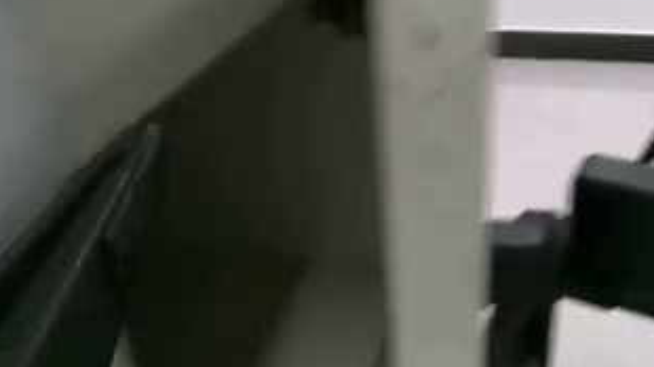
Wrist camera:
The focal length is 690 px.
Prompt: What distance separates the spot at pixel (30, 279) from the camera (cm)? Say it as you would aloud.
Response: Ten centimetres.

Prompt: Tell me whether the spot at pixel (81, 85) is closer to the camera than the spot at pixel (545, 167).
Response: Yes.

Prompt: Now determine: the spot at pixel (9, 209) or the spot at pixel (45, 258), which is farther from the camera?
Response: The spot at pixel (9, 209).

